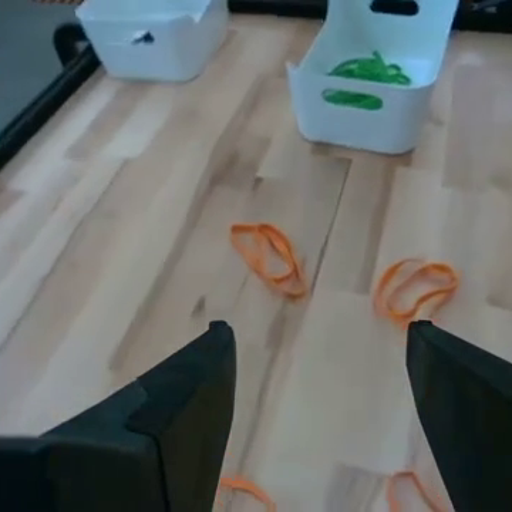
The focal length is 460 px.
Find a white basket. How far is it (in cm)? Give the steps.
Pixel: (155, 37)
Edge pixels: (90, 40), (222, 40)
Size in pixels = 222 − 90 = 132 px
Physical size ≈ 16.4 cm
Depth = focal length × physical size ÷ size in pixels = 460 × 16.4 ÷ 132 = 57.2 cm
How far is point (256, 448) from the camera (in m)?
0.299
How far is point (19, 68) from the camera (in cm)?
249.3
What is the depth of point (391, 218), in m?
0.411
